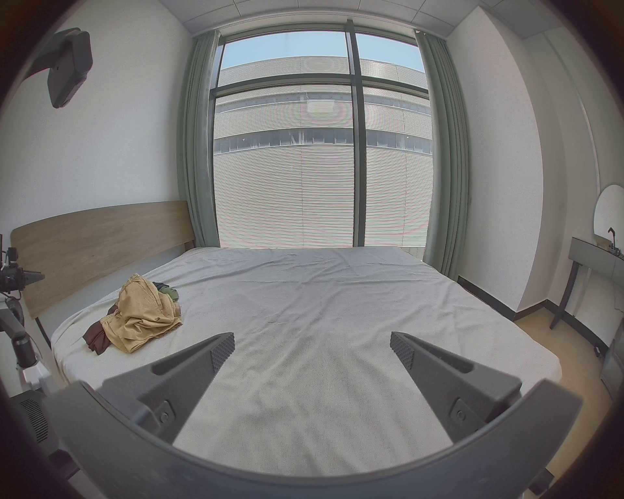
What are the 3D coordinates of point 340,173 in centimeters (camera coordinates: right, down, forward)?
(26.4, -70.9, 147.0)

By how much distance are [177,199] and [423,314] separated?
202.9 centimetres

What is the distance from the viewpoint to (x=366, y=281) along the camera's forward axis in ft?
2.655

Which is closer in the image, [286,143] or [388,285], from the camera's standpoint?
[388,285]

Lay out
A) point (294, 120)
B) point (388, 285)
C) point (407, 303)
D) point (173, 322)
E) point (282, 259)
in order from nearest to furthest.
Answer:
point (173, 322), point (407, 303), point (388, 285), point (282, 259), point (294, 120)

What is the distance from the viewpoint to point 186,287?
2.416 ft

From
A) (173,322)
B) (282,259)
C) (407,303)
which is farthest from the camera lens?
(282,259)

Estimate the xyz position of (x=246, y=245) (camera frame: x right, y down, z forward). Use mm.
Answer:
(-650, -45, 1604)

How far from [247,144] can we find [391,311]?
1738 millimetres

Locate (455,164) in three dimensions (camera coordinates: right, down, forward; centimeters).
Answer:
(133.9, -78.8, 115.4)

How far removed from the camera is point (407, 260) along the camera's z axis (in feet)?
3.582

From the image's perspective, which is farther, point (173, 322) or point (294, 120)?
point (294, 120)

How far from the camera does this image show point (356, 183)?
1422 millimetres

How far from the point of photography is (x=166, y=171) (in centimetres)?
113.2

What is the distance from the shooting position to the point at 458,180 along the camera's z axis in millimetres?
1185

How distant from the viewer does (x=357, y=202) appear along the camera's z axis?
1.453 m

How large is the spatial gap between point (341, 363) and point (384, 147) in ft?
5.399

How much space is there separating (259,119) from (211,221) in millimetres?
1086

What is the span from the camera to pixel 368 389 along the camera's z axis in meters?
0.293

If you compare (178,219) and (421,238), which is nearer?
(178,219)

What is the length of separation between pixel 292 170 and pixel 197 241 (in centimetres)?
114.4

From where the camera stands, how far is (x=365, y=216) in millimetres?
1448

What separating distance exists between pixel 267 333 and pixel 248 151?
5.161 feet
